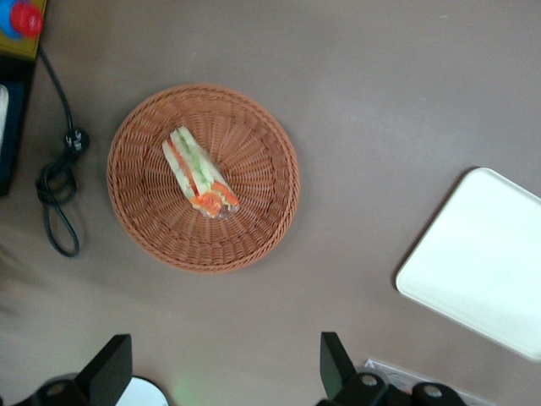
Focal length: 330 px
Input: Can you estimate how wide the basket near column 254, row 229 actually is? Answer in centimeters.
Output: about 29.9 centimeters
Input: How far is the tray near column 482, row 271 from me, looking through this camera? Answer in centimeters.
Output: about 60.2 centimeters
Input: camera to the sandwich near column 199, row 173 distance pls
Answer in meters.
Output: about 0.452 meters
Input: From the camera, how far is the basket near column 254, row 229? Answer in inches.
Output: about 21.9 inches
